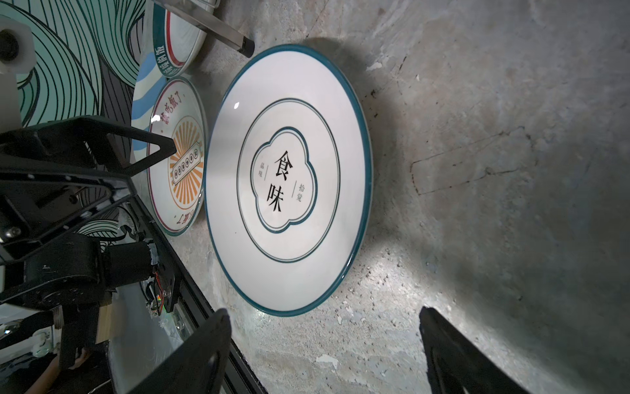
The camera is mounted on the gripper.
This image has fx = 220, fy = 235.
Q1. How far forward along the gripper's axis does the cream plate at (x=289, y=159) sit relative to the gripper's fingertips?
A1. 12 cm.

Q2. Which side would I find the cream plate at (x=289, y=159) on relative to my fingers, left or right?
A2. Left.

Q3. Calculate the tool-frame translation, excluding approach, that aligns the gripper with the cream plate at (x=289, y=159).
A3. 3 cm left, 3 cm up.

